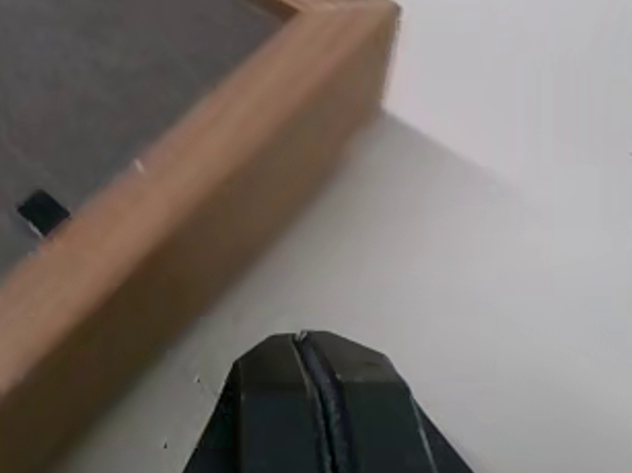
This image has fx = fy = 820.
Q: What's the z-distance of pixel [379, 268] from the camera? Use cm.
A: 11.3 centimeters
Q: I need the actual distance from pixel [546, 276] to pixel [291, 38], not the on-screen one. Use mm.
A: 46 millimeters
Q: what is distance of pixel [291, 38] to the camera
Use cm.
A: 10.7 centimeters
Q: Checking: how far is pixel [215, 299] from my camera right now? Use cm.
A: 10.4 centimeters
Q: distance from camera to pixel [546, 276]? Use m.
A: 0.112 meters
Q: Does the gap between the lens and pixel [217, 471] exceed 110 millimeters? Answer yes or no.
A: No
